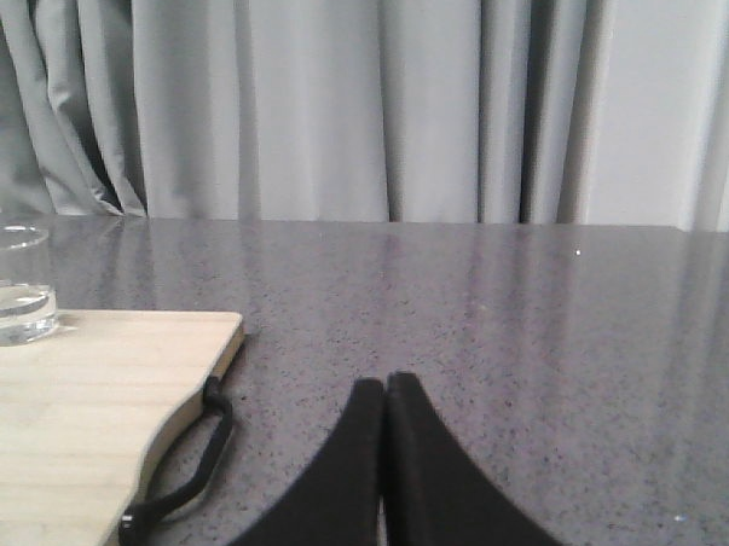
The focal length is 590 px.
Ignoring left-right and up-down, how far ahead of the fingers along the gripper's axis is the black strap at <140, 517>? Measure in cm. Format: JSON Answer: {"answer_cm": 8.0}
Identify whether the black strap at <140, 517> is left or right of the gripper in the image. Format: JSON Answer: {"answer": "left"}
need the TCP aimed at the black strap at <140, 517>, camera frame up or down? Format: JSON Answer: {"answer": "down"}
